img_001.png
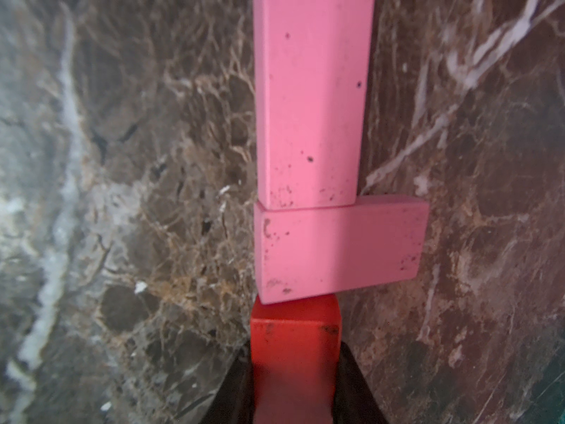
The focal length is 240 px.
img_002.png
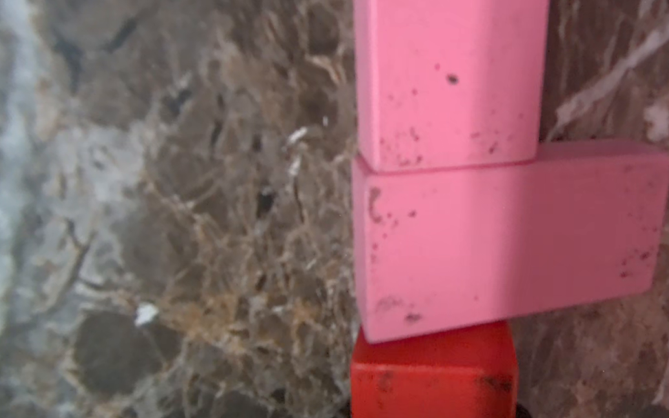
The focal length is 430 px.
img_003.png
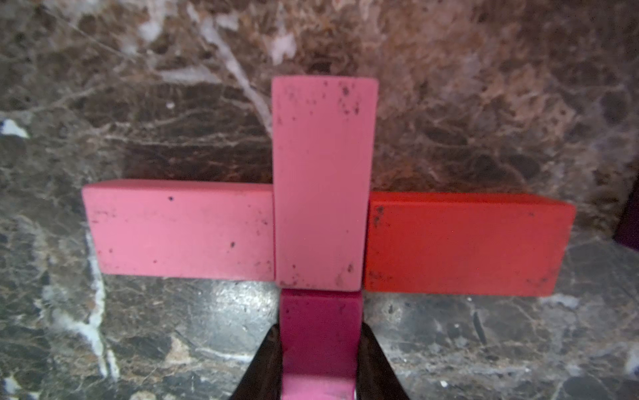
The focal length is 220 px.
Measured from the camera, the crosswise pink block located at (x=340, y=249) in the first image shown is 8 cm away.
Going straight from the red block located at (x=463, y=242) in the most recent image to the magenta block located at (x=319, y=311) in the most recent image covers 5 cm.
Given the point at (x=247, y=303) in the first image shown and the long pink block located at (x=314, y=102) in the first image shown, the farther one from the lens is the point at (x=247, y=303) in the first image shown.
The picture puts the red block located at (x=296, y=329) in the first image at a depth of 7 cm.
